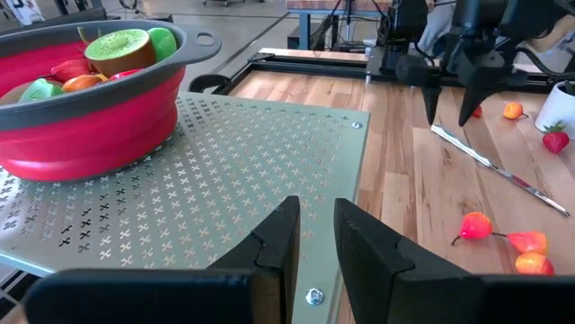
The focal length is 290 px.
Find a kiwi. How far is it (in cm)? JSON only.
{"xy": [120, 52], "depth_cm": 22.5}
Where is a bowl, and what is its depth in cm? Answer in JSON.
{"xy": [76, 134], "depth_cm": 18.0}
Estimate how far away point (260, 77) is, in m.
0.774
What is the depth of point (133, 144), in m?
0.221
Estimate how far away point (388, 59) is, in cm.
69.8
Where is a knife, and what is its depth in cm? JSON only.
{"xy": [436, 129], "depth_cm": 53.8}
